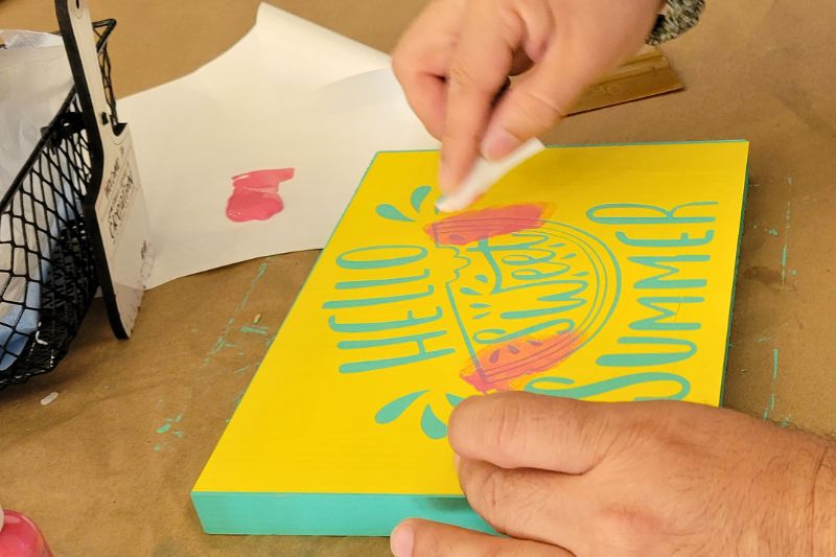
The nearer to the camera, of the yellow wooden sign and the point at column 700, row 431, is the point at column 700, row 431.
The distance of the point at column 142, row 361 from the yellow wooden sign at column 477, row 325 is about 20 centimeters.
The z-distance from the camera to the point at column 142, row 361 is 82 centimeters.
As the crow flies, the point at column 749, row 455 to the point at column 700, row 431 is 2 centimeters.
